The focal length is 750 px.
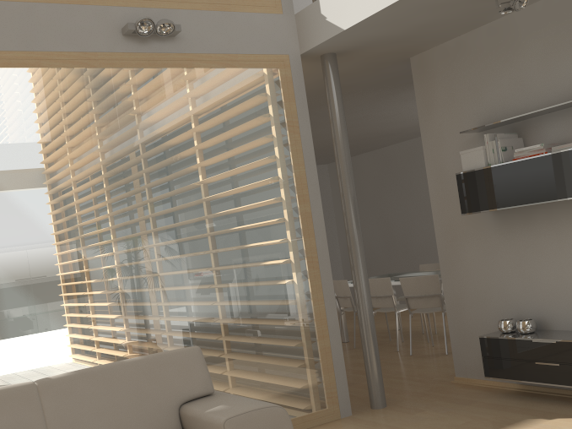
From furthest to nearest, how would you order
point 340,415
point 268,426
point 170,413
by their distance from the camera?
point 340,415
point 170,413
point 268,426

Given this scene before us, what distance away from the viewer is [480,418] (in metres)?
4.88

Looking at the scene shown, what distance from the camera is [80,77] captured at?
4.75 metres

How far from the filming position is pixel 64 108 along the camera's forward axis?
4.68 m

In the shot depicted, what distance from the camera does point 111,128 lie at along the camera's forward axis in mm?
4814

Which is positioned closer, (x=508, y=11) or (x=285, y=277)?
(x=508, y=11)

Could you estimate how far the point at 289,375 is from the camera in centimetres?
527

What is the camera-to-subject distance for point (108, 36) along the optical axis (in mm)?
4868

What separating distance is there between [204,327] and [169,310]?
27 centimetres

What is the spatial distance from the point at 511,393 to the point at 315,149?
22.1 feet

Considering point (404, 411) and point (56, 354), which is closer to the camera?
point (56, 354)

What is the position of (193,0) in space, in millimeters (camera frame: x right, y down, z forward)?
(-630, -1462, 5200)

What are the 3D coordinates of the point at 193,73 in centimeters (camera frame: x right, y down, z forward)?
(-63, -96, 514)

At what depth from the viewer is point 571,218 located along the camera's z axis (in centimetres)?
496

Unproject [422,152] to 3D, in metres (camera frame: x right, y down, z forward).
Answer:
(2.16, -0.98, 11.83)

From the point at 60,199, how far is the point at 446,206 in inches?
118

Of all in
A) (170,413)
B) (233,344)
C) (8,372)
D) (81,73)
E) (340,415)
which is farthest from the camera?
(340,415)

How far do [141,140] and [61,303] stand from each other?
1156 millimetres

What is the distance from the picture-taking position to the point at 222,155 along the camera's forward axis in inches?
204

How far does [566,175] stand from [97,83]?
9.83ft

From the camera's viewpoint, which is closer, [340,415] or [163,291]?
[163,291]

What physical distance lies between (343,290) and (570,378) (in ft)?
13.9

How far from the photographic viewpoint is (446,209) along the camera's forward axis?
5.99 m
